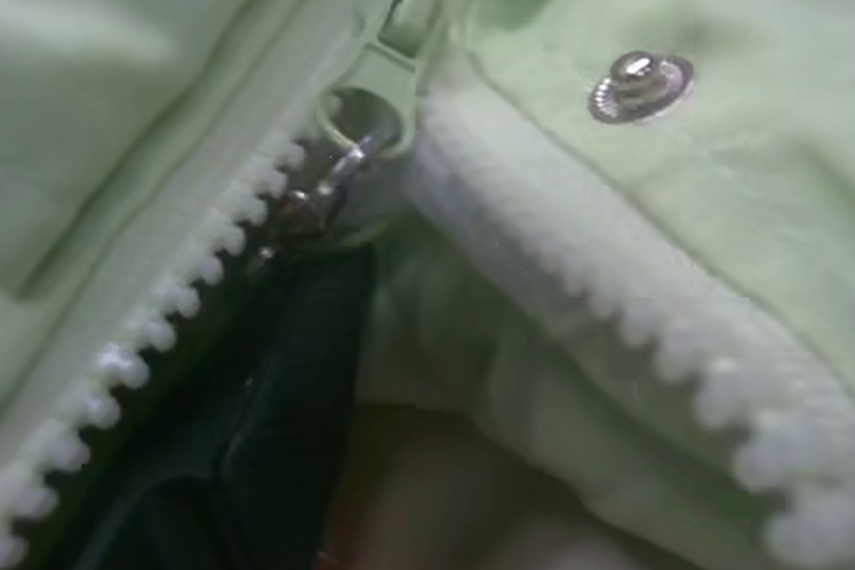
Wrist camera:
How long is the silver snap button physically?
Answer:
roughly 12 mm
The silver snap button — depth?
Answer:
roughly 76 mm
